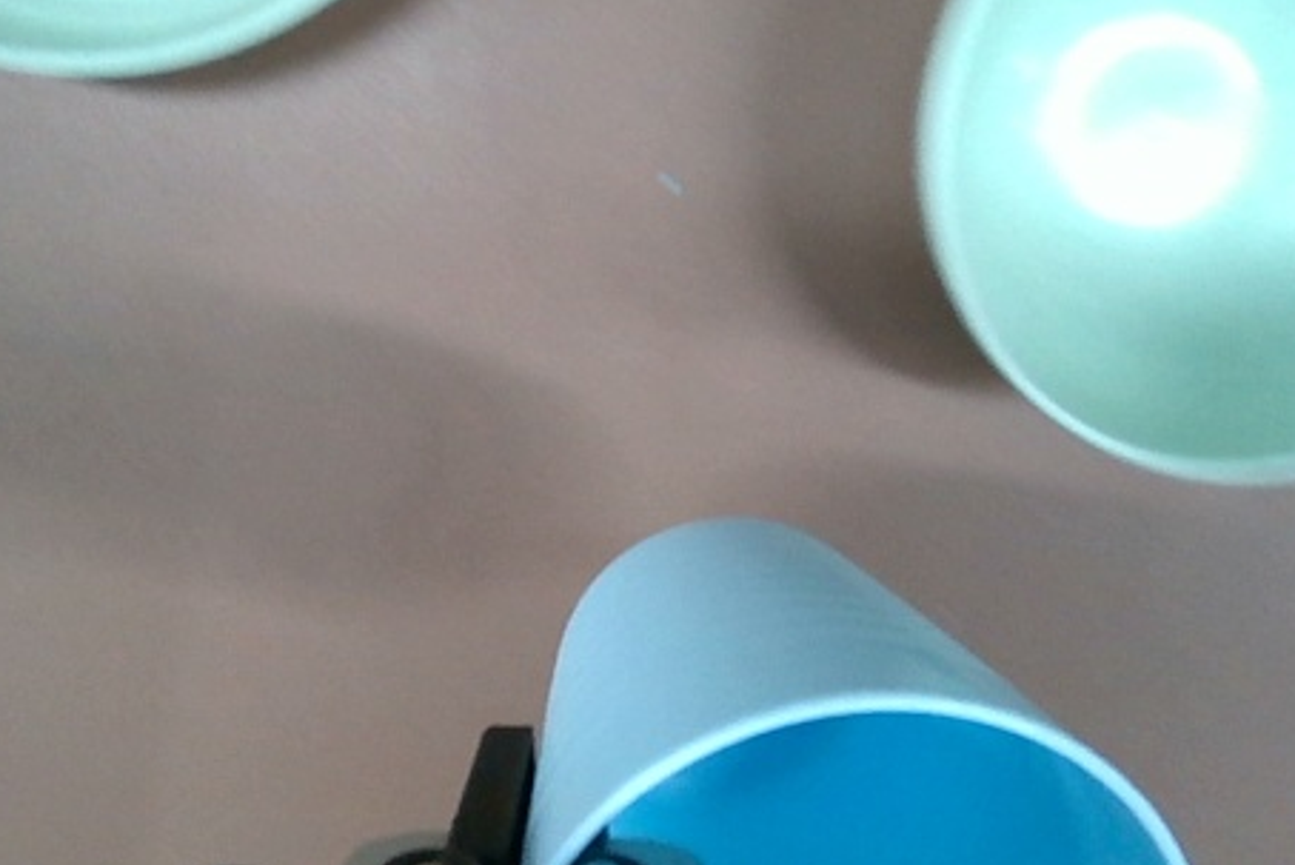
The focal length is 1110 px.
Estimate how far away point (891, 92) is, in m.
0.258
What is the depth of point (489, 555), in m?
0.287
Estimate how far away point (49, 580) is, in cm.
29.0
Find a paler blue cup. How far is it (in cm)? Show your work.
Pixel: (757, 715)
Endpoints: (533, 804), (1144, 801)
Apparent span = sqrt((1144 - 533)^2 + (804 - 801)^2) = 611 px
Real span: about 6.9 cm
Distance from the camera = focal length * real span / apparent span = 1110 * 6.9 / 611 = 12.5 cm
